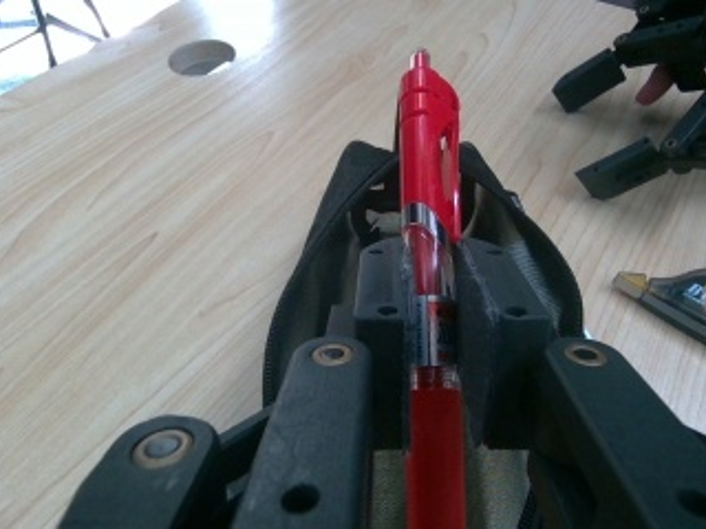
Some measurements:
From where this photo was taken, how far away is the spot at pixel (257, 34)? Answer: 386 millimeters
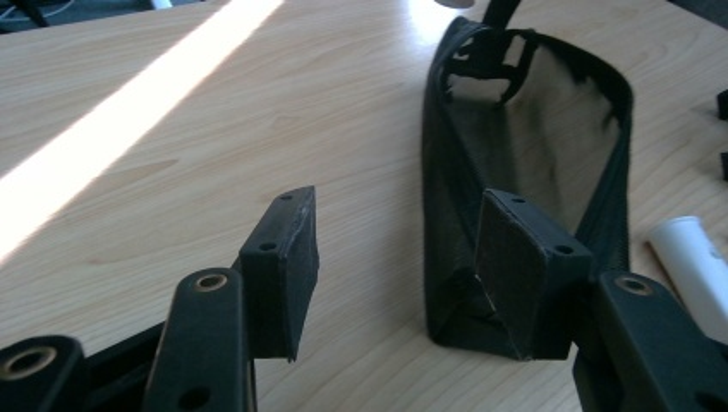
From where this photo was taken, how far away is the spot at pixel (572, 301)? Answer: 73 millimeters
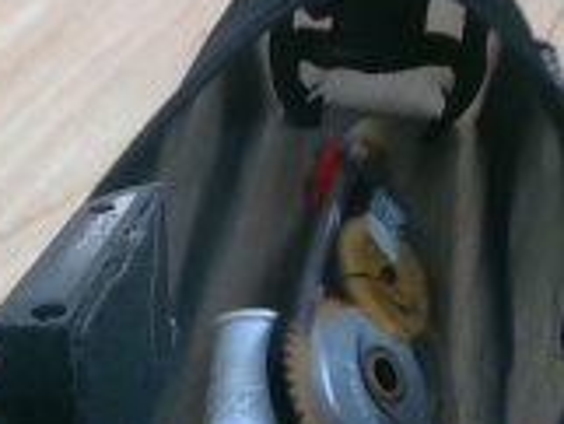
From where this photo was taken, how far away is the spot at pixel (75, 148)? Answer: 234 millimeters
